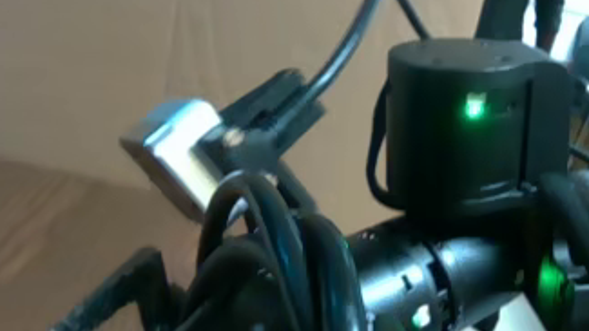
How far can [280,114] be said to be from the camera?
0.639 feet

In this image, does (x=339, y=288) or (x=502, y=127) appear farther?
(x=502, y=127)

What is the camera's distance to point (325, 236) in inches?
3.68

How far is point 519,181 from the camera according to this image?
8.99 inches

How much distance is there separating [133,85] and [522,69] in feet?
2.354

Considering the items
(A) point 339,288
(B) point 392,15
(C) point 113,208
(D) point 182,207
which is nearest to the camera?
(A) point 339,288

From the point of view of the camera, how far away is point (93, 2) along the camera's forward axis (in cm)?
81.6

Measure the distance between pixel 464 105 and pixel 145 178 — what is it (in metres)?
0.747

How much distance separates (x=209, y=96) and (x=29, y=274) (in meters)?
0.325

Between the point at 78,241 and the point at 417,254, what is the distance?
1.997 ft

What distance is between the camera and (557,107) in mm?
219

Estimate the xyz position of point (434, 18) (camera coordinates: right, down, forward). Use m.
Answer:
(0.190, -0.199, 0.781)

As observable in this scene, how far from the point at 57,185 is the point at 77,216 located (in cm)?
9.2

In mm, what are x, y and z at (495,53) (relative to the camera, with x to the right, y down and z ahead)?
(80, -44, 226)

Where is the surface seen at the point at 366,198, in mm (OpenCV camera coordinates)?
(109, 48, 873)

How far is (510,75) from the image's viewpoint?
0.681 feet

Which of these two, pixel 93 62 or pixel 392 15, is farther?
pixel 93 62

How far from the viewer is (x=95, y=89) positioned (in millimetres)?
859

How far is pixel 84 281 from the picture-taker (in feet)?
2.234

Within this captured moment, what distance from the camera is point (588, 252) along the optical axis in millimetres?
227

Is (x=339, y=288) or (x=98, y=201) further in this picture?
(x=98, y=201)

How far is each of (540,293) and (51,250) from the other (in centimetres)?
62.0

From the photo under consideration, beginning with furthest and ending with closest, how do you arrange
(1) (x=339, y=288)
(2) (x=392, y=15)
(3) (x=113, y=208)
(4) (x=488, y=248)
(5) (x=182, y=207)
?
(3) (x=113, y=208) > (2) (x=392, y=15) > (4) (x=488, y=248) > (5) (x=182, y=207) > (1) (x=339, y=288)
